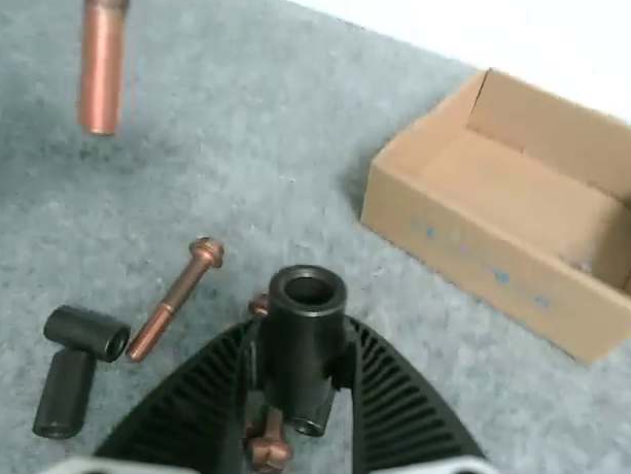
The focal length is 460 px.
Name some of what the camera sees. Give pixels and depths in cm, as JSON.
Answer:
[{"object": "black sleeve", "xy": [307, 307], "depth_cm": 10.4}]

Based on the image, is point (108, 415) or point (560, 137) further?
point (560, 137)

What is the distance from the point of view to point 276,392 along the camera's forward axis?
0.120 meters

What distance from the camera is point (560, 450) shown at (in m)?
0.213

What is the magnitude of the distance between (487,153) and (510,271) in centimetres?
14.8

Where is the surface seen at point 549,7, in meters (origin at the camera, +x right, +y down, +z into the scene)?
(0.196, -0.192, 0.388)

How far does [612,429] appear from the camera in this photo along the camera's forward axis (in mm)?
221

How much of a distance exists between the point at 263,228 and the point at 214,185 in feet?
0.162

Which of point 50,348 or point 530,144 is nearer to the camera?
point 50,348

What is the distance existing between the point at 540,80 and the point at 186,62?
0.319m

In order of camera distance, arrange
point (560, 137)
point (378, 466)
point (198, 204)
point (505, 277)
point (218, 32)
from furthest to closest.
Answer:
point (218, 32)
point (560, 137)
point (198, 204)
point (505, 277)
point (378, 466)

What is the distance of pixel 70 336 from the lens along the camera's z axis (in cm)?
22.2

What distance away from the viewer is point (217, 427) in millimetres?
86

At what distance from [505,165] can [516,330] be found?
0.145m

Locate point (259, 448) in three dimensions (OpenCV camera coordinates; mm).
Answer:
(-23, 88, 195)

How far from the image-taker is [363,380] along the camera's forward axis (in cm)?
10.1

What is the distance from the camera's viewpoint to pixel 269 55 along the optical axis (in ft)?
1.397

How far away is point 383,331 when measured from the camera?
9.75 inches
